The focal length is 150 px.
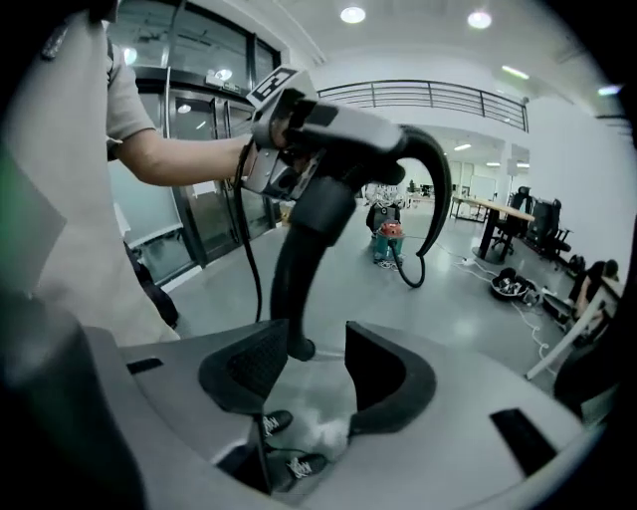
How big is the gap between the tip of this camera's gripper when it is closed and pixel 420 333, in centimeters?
120.8

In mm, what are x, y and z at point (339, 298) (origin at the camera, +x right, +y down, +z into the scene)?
(225, 439, 1282)

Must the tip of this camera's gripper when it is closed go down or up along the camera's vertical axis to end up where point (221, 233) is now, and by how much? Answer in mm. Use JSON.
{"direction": "up", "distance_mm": 287}

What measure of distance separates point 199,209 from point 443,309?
295.4 centimetres

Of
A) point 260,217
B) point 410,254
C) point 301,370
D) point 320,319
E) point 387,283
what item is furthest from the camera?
point 260,217

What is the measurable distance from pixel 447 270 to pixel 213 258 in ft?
10.34

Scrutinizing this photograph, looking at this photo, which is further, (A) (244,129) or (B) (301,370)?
(A) (244,129)

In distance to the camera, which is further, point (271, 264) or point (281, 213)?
point (281, 213)

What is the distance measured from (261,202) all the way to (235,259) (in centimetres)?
130.3

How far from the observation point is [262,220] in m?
2.91

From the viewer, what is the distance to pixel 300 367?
2.510 feet

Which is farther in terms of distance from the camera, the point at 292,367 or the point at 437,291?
the point at 437,291

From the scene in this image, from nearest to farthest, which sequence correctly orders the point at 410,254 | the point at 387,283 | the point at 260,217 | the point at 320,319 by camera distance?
the point at 320,319 → the point at 387,283 → the point at 410,254 → the point at 260,217

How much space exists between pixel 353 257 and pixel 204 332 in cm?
177.3

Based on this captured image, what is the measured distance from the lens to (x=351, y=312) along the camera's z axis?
112.9cm

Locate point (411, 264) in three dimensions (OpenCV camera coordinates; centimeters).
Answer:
(117.7, 19.2, 163.5)

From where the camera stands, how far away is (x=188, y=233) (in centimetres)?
161.0

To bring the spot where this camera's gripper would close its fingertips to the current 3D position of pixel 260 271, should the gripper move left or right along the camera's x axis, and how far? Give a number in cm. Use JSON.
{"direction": "left", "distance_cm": 64.7}

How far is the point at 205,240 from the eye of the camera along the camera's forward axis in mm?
1889

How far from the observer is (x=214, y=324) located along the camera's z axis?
104.4cm

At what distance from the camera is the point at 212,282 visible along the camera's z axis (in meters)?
1.57

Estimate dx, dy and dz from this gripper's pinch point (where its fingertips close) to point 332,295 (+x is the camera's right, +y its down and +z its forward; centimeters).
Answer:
(17.5, 37.0, 121.5)

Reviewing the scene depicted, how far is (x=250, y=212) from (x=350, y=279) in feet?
6.98

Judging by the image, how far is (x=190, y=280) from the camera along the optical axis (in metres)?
1.60

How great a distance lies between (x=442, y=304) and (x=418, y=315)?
0.975ft

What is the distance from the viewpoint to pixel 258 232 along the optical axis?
2851 millimetres

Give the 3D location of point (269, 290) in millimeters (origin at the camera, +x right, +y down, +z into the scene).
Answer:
(-454, 420, 1451)
